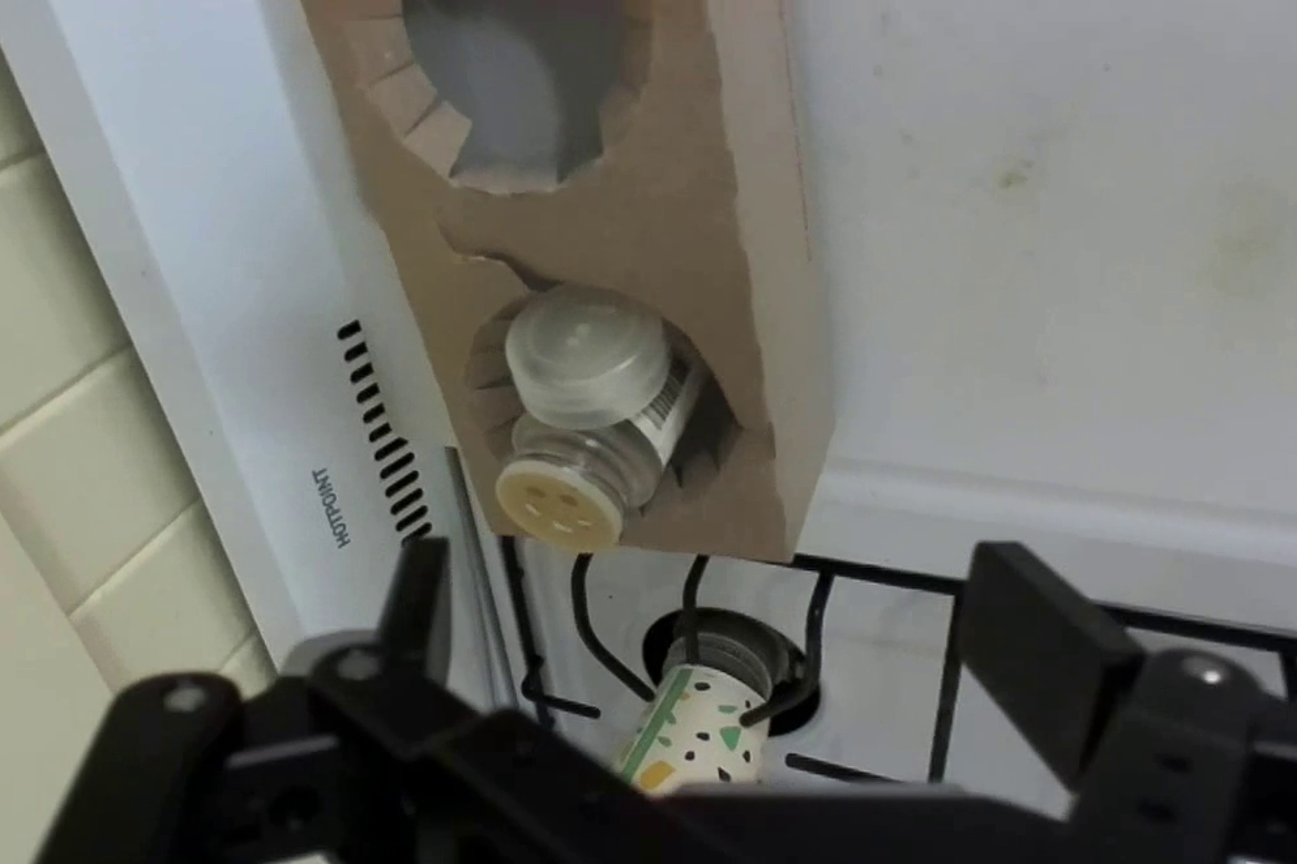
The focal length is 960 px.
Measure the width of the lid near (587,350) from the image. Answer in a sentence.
It's about 4.4 centimetres across.

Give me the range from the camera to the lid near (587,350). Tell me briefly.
About 26.1 centimetres.

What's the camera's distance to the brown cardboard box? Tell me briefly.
Around 23.6 centimetres.

